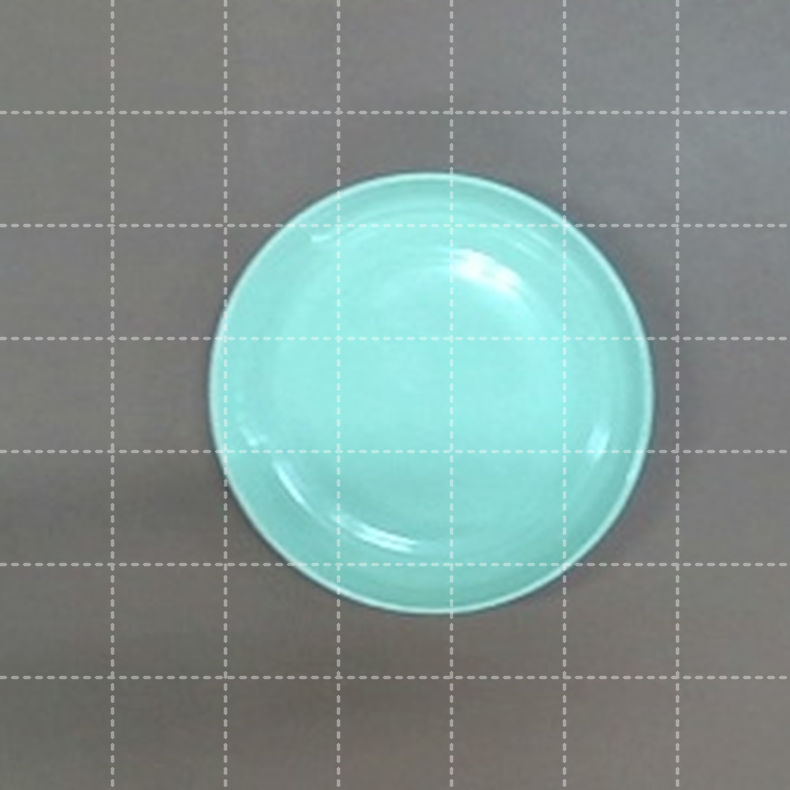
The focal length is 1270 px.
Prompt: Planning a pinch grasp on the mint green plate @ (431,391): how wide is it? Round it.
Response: 8 inches

